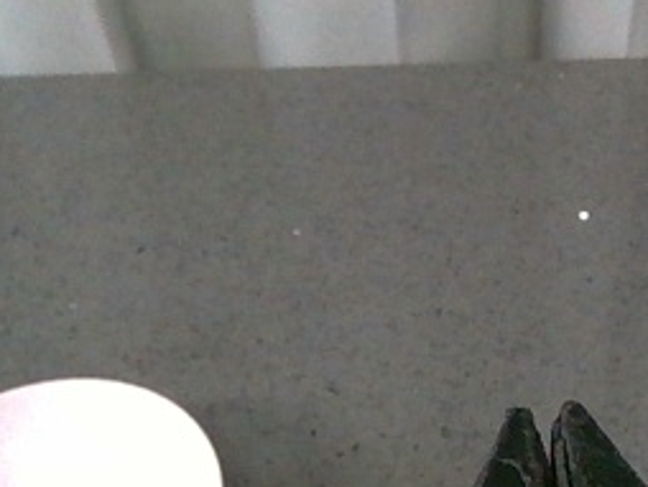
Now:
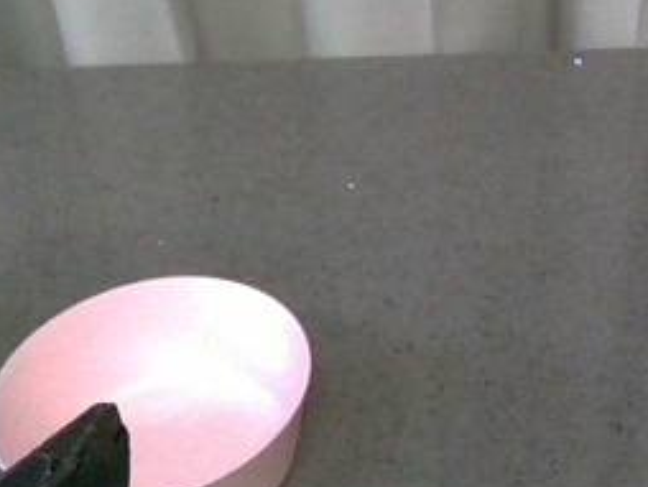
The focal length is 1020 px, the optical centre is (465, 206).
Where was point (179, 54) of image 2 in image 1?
[112, 63]
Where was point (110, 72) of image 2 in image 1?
[34, 84]
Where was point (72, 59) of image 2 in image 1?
out of view
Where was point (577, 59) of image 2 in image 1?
[561, 73]
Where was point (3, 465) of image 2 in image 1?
out of view
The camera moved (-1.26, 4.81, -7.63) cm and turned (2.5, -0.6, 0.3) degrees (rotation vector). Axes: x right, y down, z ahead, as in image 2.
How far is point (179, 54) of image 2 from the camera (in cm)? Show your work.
Match in image 1: (112, 63)
Lens distortion: small
Corrected for the turn = (112, 63) rotated by (-2.5, 0.6, -0.3) degrees = (125, 110)
Disparity in y = 110 − 54 = 56 px
Pixels from centre = 110 − 206 = -96 px
Depth = (focal length × move down − pixels from centre × move ahead) / disparity = (1020 × 4.81 − (-96) × (-7.63)) / 56 = (4906.2 − 732.48) / 56 = 4173.72 / 56 = 74.5 cm
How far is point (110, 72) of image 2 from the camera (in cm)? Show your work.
Match in image 1: (34, 84)
Lens distortion: small
Corrected for the turn = (34, 84) rotated by (-2.5, 0.6, -0.3) degrees = (48, 132)
Disparity in x = 48 − 110 = -62 px
Pixels from centre = 48 − 465 = -417 px
Depth = (focal length × move right − pixels from centre × move ahead) / disparity = (1020 × (-1.26) − (-417) × (-7.63)) / (-62) = (-1285.2 − 3181.71) / (-62) = -4466.91 / (-62) = 72.0 cm
